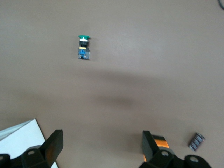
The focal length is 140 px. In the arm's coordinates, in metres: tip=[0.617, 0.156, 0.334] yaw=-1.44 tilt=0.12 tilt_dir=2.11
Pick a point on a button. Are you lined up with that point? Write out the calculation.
Button: pixel (83, 47)
Spot straight below the gripper: (119, 85)
Gap right in the image ≈ -0.118 m
Gap up in the image ≈ 0.136 m
Image right, in the arm's axes = (cos(yaw), sin(yaw)) = (cos(-1.44), sin(-1.44)) = (0.130, -0.991)
Image up, in the arm's axes = (-sin(yaw), cos(yaw)) = (0.991, 0.130)
Move = gap right · image right + gap up · image up = -0.118 · (0.130, -0.991) + 0.136 · (0.991, 0.130) = (0.119, 0.135) m
Goal = tip + move = (0.617, 0.156) + (0.119, 0.135) = (0.736, 0.291) m
Length of the move = √(0.119² + 0.135²) = 0.180 m
Lined up (within 0.02 m)? 0.180 ≥ 0.02, so no
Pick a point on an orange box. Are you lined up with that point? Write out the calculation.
Orange box: pixel (161, 142)
Spot straight below the gripper: (119, 85)
Gap right in the image ≈ 0.155 m
Gap up in the image ≈ -0.202 m
Image right, in the arm's axes = (cos(yaw), sin(yaw)) = (cos(-1.44), sin(-1.44)) = (0.130, -0.991)
Image up, in the arm's axes = (-sin(yaw), cos(yaw)) = (0.991, 0.130)
Move = gap right · image right + gap up · image up = 0.155 · (0.130, -0.991) + (-0.202) · (0.991, 0.130) = (-0.180, -0.180) m
Goal = tip + move = (0.617, 0.156) + (-0.180, -0.180) = (0.437, -0.024) m
Length of the move = √((-0.180)² + (-0.180)²) = 0.255 m
Lined up (within 0.02 m)? 0.255 ≥ 0.02, so no
